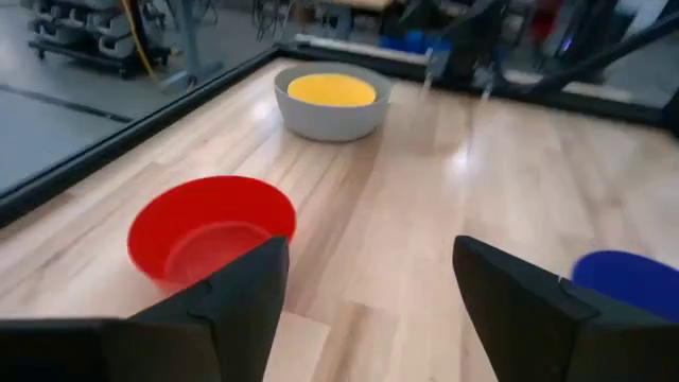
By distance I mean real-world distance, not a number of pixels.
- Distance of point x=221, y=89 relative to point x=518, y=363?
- approximately 56.1 cm
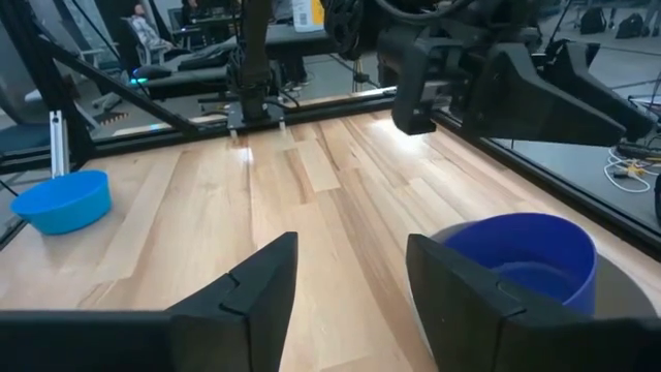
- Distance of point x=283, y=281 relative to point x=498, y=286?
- approximately 4.9 cm
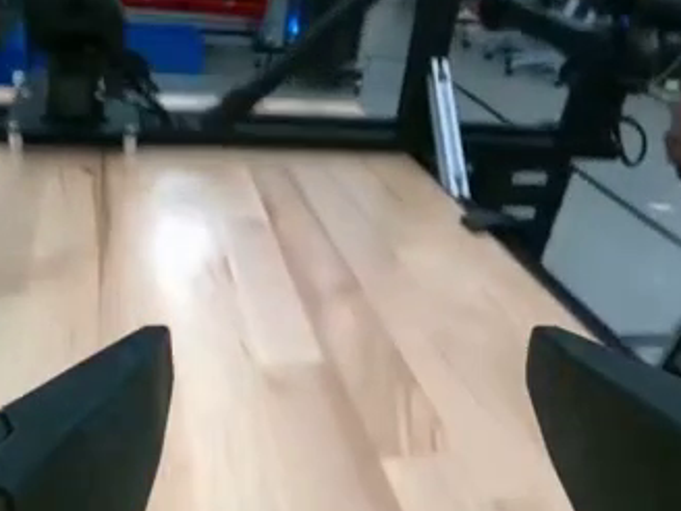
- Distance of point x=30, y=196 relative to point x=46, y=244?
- approximately 8.5 cm
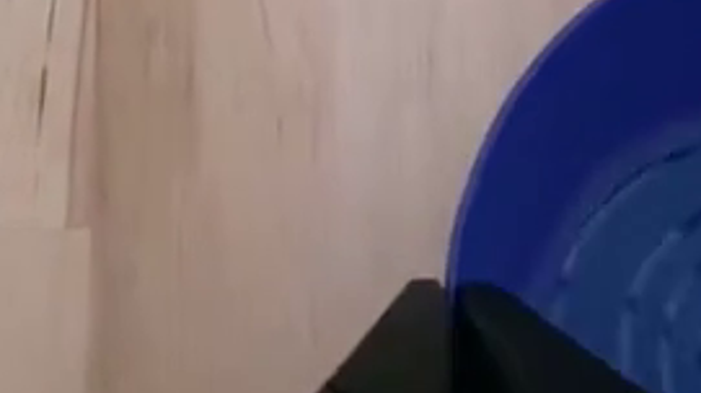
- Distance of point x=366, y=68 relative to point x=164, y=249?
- approximately 5.1 cm
